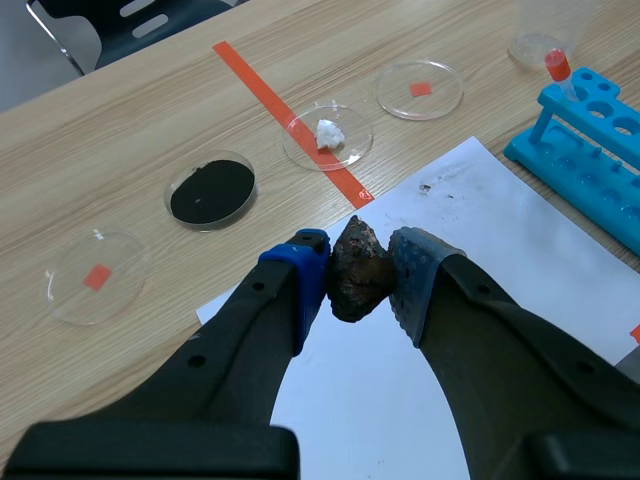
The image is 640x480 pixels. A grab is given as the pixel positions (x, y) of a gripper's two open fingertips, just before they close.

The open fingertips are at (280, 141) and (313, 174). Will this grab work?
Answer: No

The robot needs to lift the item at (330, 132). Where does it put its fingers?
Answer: [[306, 140], [354, 134]]

